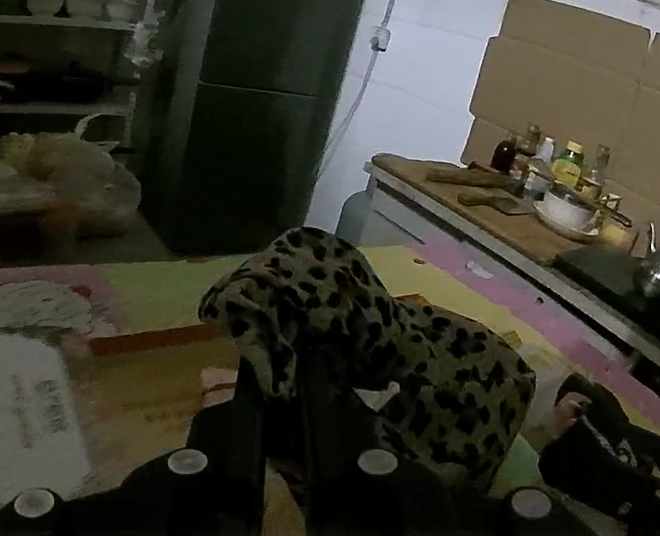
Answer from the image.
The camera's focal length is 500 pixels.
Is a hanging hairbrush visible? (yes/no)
No

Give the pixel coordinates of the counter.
(492,222)

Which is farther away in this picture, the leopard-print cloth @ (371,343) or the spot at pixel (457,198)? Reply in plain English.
It would be the spot at pixel (457,198).

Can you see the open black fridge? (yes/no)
No

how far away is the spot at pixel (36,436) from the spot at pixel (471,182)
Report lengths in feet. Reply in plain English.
Around 4.4 feet.

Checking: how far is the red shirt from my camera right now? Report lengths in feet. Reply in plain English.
I can't find the red shirt in this picture.

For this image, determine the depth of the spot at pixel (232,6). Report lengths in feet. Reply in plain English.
Close to 5.4 feet.

